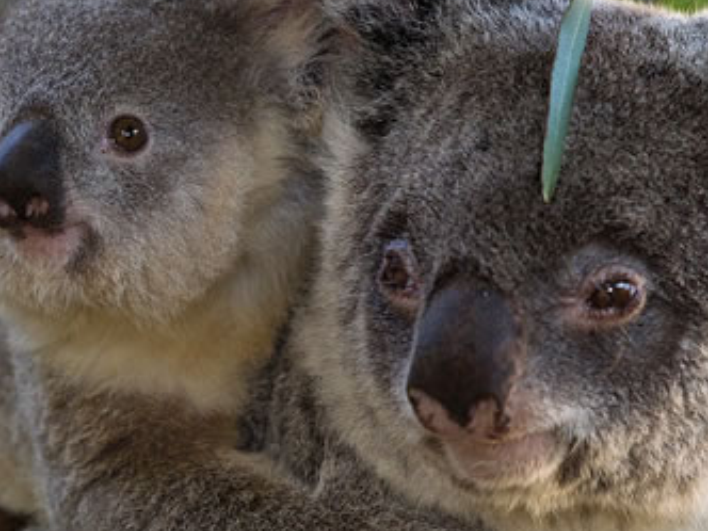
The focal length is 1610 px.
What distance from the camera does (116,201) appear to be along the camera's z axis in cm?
233

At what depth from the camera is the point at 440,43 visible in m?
2.19

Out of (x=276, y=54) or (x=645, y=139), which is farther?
(x=276, y=54)

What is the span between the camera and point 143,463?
2375 mm

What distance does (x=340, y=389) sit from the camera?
2.21 meters

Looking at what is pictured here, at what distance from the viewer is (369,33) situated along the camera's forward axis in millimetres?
2255

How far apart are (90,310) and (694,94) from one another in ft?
3.13

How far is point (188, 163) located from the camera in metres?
2.37

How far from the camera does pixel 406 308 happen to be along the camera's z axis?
2015mm

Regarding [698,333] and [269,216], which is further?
[269,216]

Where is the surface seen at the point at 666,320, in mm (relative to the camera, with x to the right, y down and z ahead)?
(375, 67, 1925)

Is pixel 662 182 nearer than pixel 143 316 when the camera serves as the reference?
Yes

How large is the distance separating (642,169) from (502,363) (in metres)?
0.32

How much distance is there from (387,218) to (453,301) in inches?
9.5

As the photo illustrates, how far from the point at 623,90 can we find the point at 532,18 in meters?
0.21

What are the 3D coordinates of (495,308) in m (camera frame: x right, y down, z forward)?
(0.16, 0.05, 1.86)

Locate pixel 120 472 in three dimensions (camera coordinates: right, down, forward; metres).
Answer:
(-0.34, 0.31, 2.38)

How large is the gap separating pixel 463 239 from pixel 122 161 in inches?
24.8

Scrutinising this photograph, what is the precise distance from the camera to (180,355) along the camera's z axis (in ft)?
8.09

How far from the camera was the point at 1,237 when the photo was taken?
7.69 feet

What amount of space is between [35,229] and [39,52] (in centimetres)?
31
